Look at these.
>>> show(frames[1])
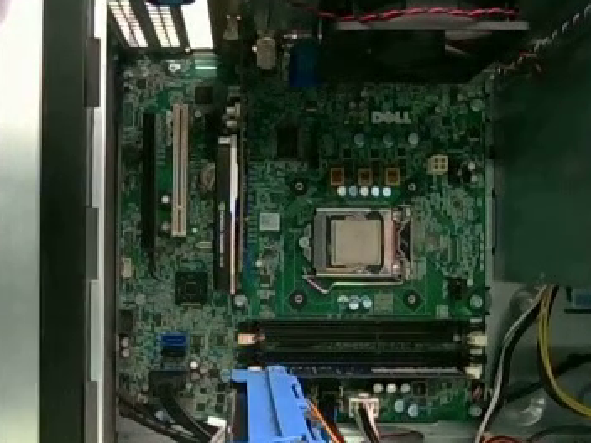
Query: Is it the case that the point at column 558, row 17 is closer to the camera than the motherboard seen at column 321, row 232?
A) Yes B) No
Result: A
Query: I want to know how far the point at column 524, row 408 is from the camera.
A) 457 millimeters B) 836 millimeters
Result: A
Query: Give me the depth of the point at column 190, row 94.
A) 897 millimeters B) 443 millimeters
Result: B
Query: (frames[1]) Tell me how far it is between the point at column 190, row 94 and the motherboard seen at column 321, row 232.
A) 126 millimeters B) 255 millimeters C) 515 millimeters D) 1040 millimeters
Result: A
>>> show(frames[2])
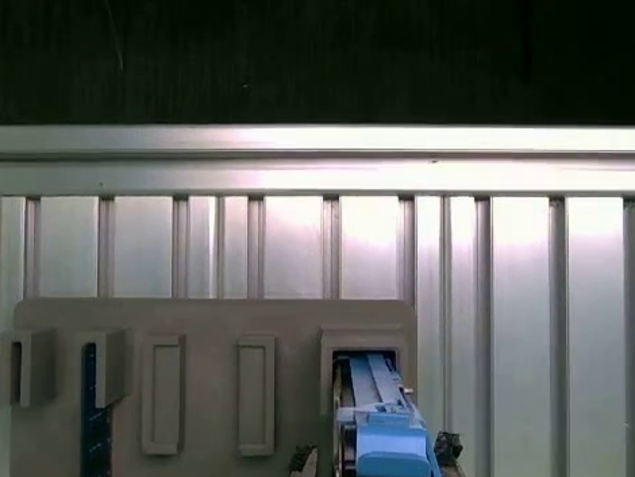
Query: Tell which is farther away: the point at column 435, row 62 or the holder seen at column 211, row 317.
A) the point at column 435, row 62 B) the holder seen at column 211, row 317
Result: A
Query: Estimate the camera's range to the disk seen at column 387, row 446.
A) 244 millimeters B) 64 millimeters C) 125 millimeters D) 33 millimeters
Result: C
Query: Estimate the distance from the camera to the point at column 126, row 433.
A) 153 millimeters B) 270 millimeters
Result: B
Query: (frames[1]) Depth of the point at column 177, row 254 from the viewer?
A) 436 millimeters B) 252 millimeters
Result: A
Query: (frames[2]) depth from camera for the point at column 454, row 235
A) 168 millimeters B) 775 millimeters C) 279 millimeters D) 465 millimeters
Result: C
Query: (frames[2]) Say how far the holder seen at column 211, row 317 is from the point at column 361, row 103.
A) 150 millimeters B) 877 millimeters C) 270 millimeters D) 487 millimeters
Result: B
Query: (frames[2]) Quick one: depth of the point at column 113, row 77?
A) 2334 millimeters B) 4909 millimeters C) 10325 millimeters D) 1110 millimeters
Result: D
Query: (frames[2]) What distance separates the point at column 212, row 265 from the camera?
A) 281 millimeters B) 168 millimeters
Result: A
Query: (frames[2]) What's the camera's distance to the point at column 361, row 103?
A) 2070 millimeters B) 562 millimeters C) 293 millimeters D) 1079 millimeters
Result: D
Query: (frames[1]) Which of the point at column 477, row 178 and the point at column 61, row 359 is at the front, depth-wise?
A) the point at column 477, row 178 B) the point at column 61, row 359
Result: B
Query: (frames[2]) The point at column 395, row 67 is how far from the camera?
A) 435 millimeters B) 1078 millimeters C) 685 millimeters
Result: B
